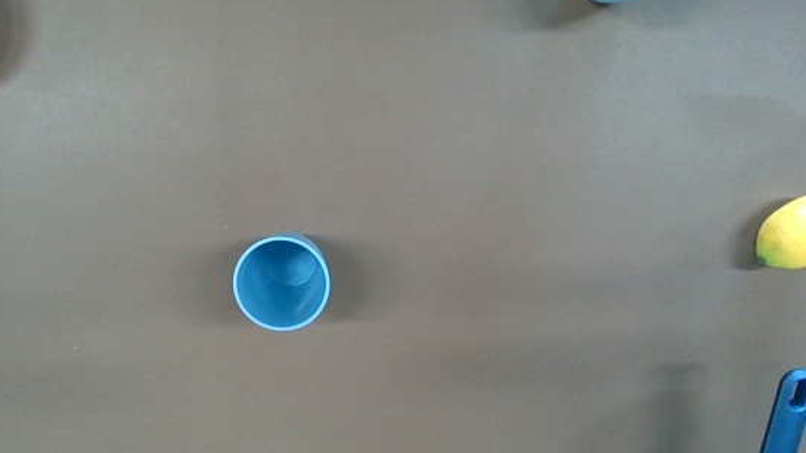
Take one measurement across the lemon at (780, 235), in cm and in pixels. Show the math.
True size ≈ 5.7 cm
Edge pixels: (780, 207), (780, 267)
Size in the image = 267 − 207 = 60 px
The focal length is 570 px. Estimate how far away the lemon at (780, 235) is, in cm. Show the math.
Distance = focal length × true size ÷ size in the image = 570 × 5.7 ÷ 60 = 54.1 cm
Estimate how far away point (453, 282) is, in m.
0.573
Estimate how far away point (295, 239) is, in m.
0.480
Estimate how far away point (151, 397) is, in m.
0.595
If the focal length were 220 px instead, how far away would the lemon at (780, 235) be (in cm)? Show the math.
Distance = focal length × true size ÷ size in the image = 220 × 5.7 ÷ 60 = 20.9 cm
